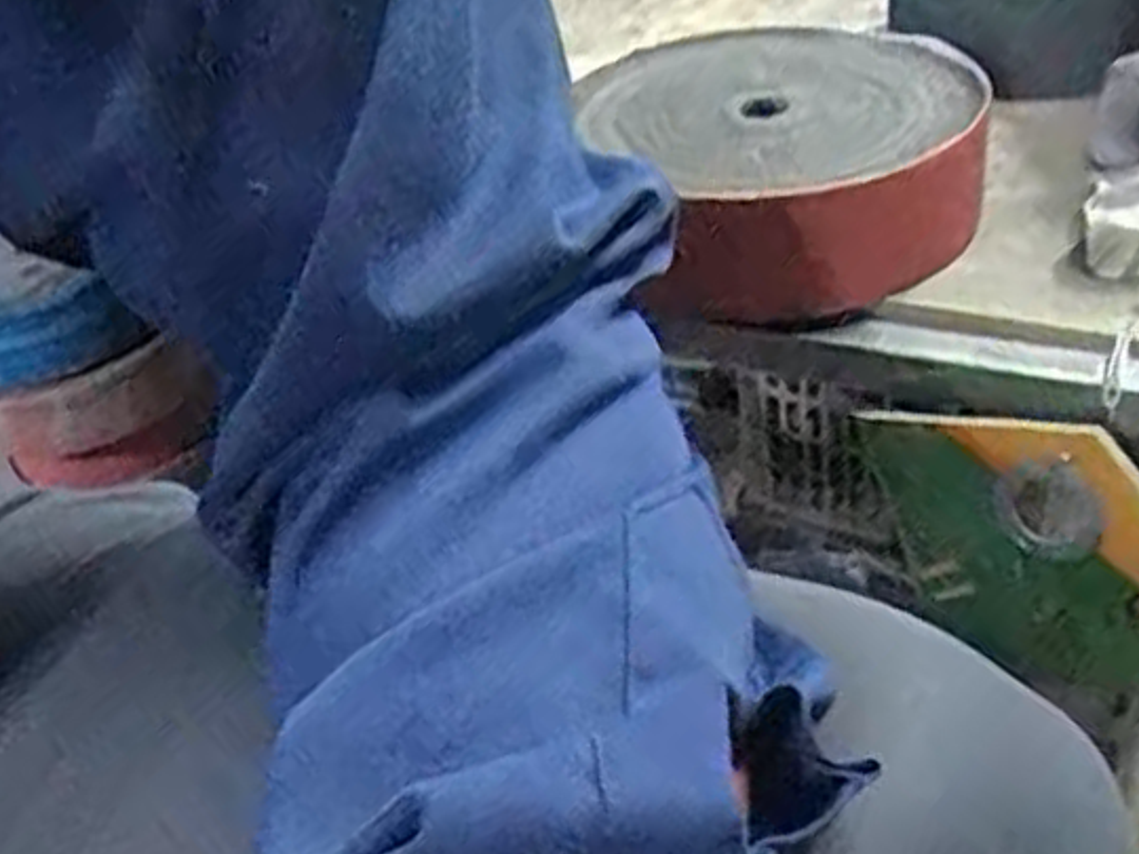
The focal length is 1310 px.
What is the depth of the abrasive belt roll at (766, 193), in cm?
51.4
